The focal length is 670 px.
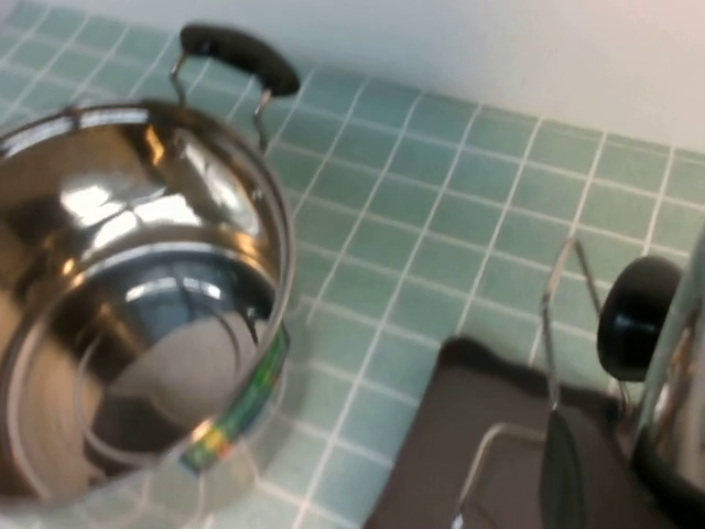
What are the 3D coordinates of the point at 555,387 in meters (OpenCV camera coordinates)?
(0.137, 0.073, 0.449)

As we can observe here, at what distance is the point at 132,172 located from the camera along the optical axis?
0.45 metres

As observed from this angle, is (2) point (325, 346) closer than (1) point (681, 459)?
No

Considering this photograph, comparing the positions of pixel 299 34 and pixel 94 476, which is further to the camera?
pixel 299 34

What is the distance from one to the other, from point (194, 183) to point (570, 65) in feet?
1.00

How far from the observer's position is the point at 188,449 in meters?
0.32

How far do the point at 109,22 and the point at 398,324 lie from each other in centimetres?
43.5

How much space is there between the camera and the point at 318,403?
456 millimetres

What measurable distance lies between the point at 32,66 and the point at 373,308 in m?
0.42

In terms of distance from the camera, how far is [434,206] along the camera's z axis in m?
0.53

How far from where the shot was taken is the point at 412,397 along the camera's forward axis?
45.4 centimetres

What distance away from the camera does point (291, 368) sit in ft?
1.54

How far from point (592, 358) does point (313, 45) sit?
1.219 ft

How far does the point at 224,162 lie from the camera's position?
431 millimetres

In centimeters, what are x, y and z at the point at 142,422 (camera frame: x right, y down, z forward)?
(-13.9, 9.6, 45.1)

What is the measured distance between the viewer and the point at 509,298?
0.49m

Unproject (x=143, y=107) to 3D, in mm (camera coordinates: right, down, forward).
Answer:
(-129, -107, 420)

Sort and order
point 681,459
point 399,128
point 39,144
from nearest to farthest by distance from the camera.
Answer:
point 681,459 < point 39,144 < point 399,128

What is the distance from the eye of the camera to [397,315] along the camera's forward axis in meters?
0.49

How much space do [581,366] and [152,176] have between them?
0.32m

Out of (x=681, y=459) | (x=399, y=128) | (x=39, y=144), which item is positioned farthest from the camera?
(x=399, y=128)

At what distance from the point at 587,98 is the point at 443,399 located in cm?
27.8

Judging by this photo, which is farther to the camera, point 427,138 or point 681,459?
point 427,138
